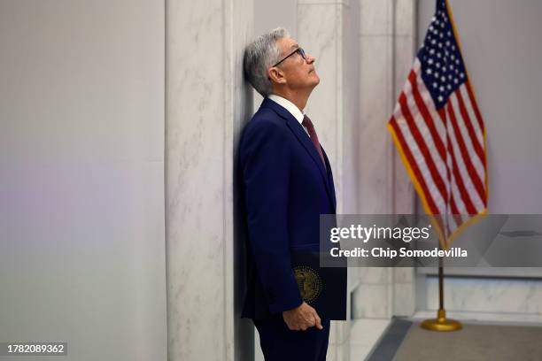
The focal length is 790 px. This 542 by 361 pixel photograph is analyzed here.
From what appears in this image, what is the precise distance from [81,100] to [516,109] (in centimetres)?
503

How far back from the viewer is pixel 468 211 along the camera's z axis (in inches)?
269

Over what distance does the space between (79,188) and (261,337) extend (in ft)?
3.04

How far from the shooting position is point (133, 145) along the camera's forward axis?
10.4 ft

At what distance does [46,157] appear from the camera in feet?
9.75

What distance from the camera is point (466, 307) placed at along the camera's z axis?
7.27 meters

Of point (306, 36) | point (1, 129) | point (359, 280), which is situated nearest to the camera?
point (1, 129)

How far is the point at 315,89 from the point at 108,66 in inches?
99.9

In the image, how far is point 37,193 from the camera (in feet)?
9.70

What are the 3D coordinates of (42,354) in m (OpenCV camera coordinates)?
(-0.87, 0.66, 3.01)

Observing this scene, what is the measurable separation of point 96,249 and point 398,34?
188 inches

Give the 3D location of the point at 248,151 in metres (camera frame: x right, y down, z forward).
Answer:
(-0.09, -0.11, 3.06)

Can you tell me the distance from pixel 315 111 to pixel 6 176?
2884 mm

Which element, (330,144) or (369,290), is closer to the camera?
(330,144)

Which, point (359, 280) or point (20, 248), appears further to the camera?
point (359, 280)

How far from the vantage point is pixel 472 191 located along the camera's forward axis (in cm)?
687

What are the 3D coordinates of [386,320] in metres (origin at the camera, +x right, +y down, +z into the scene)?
(1.03, 1.25, 7.05)

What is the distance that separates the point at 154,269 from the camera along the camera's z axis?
3271mm

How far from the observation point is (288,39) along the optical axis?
3.27m

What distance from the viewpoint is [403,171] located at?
724 cm

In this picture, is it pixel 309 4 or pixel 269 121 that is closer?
pixel 269 121

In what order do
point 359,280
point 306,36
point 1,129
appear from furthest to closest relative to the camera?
point 359,280 > point 306,36 > point 1,129

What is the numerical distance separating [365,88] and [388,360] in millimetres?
2580
